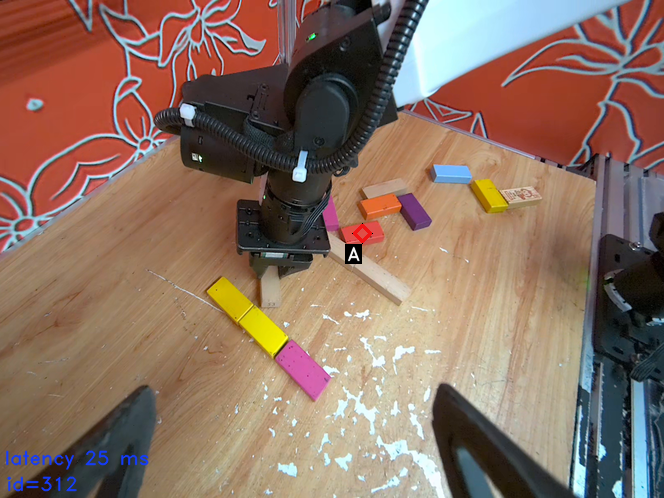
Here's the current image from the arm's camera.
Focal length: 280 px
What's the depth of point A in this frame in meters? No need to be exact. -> approximately 0.42 m
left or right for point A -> right
